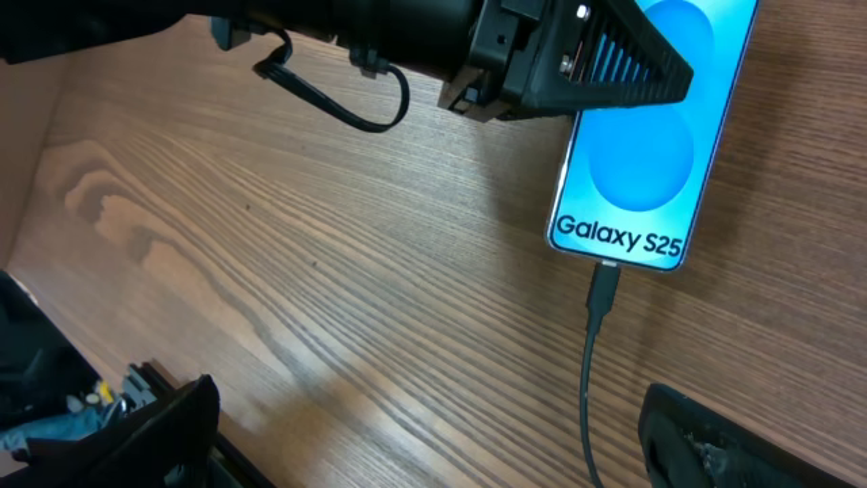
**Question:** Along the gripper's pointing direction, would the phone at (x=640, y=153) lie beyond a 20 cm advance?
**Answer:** No.

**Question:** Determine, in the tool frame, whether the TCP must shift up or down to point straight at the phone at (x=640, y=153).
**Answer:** Up.

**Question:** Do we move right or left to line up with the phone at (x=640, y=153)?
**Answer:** right

